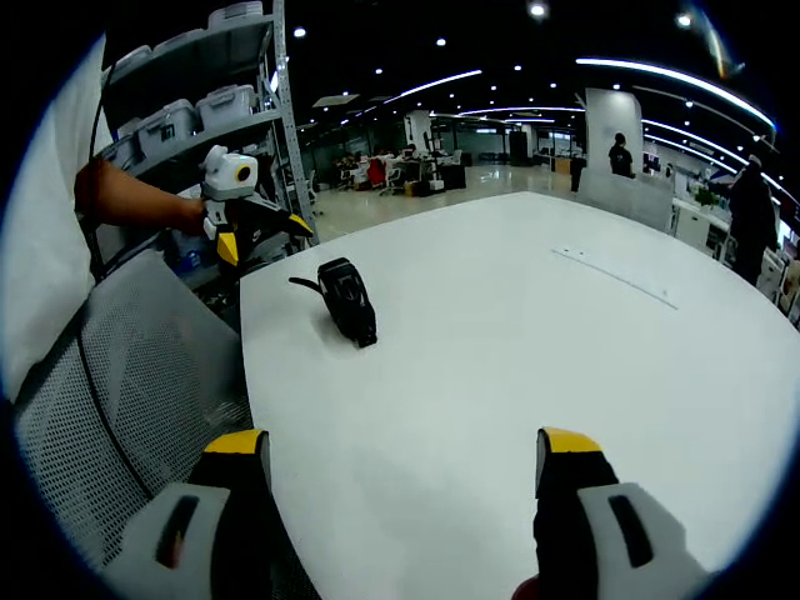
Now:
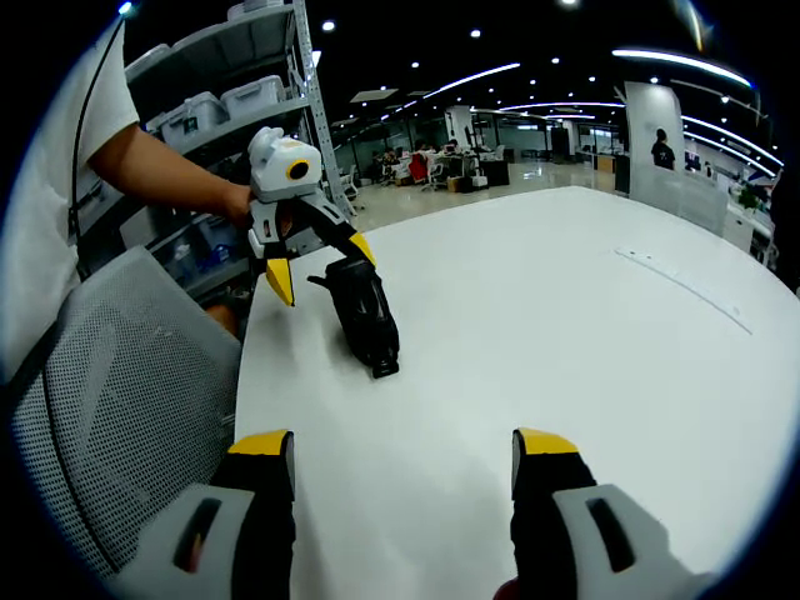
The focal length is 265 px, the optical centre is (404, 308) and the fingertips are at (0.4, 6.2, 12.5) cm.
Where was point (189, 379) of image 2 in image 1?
[198, 368]
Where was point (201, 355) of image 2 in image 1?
[207, 347]
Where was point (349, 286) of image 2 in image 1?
[338, 281]
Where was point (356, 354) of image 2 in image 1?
[343, 331]
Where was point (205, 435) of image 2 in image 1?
[220, 411]
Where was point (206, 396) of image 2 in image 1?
[214, 381]
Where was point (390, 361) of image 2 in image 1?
[372, 335]
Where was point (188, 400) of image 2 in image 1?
[198, 386]
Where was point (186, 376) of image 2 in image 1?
[196, 367]
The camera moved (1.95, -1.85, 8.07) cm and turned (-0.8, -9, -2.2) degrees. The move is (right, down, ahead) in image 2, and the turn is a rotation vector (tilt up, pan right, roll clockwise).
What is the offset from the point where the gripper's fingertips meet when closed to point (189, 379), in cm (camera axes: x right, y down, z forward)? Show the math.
Match in image 1: (198, 368)
Lens distortion: too large to triangulate
Depth by eye ≈ 19.6 cm
Right of the camera ≈ -22.0 cm
Down from the camera ≈ 7.2 cm
From the fingertips = (right, down, depth) - fingertips = (-22.0, 7.2, 19.6) - (0.4, 6.2, 12.5) = (-22.4, 1.0, 7.1) cm
Between the fingers? no
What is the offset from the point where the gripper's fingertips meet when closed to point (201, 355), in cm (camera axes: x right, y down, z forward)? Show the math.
Match in image 1: (207, 347)
Lens distortion: too large to triangulate
Depth by eye ≈ 23.2 cm
Right of the camera ≈ -23.0 cm
Down from the camera ≈ 5.3 cm
From the fingertips = (right, down, depth) - fingertips = (-23.0, 5.3, 23.2) - (0.4, 6.2, 12.5) = (-23.4, -0.9, 10.7) cm
Between the fingers? no
